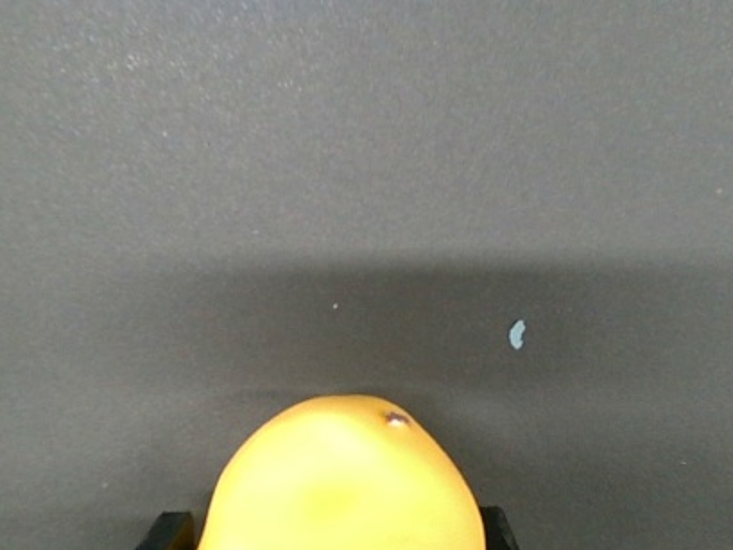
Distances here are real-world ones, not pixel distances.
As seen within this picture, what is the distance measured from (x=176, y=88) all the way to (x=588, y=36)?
0.297 feet

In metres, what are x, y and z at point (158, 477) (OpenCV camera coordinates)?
(-0.049, 0.048, 0.163)

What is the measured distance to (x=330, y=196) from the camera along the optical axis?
15.6 cm

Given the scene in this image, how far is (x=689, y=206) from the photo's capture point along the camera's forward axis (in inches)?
6.27

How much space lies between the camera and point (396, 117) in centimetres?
15.4

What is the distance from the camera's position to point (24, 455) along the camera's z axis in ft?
0.527

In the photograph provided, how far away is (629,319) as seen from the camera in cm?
16.2

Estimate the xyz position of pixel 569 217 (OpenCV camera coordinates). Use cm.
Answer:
(4.6, -1.3, 15.9)

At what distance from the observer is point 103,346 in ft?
0.519

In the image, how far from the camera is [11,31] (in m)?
0.149

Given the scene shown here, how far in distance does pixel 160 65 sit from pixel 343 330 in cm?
7.0

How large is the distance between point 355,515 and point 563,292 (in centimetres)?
7.2

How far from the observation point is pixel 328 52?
152 mm

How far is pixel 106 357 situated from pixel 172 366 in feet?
0.050

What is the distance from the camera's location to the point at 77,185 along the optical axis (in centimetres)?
15.4

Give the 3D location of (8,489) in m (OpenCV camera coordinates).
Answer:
(-0.085, 0.051, 0.162)

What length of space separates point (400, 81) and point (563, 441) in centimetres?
9.2

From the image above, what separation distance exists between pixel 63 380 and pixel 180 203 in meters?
0.049
